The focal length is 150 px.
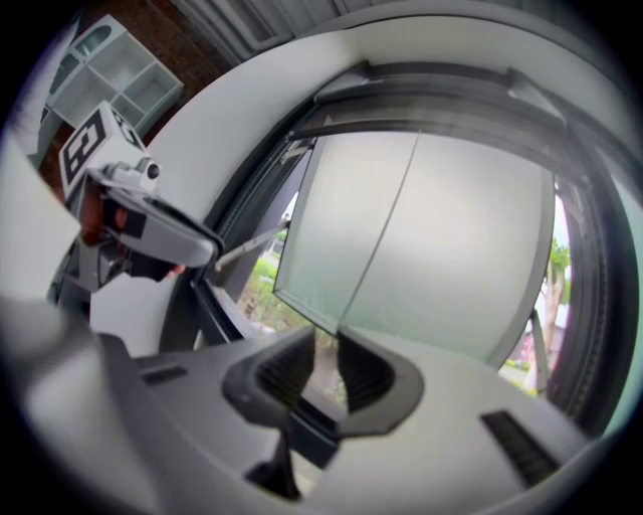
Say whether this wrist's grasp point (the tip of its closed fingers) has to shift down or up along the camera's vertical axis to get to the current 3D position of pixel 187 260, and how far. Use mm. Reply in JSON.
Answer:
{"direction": "up", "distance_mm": 48}

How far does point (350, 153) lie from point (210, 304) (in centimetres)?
63.6

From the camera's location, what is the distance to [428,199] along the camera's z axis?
36.2cm

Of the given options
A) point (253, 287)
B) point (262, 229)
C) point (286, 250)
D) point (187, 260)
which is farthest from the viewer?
point (253, 287)

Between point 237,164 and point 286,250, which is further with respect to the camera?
point 286,250

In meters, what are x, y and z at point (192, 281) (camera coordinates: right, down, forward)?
(-0.375, 0.077, 0.343)

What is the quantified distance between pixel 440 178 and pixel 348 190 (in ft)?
0.95

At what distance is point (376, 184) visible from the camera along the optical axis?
17.38 inches

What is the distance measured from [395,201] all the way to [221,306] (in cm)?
53.0

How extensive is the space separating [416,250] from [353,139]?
459mm

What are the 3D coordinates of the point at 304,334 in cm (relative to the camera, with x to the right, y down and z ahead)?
(-1.3, 5.2, 9.0)

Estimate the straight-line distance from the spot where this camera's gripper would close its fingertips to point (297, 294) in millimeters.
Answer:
506

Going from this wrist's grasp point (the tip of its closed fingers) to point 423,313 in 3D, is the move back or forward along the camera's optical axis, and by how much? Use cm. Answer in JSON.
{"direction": "forward", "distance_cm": 25.1}

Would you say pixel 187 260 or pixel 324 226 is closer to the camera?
pixel 187 260

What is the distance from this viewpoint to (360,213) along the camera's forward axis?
0.47 m

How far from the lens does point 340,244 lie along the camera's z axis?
50.1cm

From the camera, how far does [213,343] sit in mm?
249

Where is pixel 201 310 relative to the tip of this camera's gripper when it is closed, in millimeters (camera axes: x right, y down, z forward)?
(-292, 84, 186)

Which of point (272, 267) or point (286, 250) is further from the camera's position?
point (272, 267)

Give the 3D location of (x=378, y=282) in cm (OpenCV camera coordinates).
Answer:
(15.8, 8.4, 43.0)

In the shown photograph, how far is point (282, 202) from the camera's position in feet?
1.85

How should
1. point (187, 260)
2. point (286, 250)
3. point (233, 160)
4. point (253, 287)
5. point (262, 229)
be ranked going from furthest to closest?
point (253, 287) → point (286, 250) → point (262, 229) → point (233, 160) → point (187, 260)

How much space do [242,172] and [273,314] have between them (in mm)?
1935

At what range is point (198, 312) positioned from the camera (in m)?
0.30

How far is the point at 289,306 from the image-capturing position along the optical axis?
56.9 cm

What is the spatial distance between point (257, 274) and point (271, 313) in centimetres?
58.7

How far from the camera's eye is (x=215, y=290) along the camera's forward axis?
0.41m
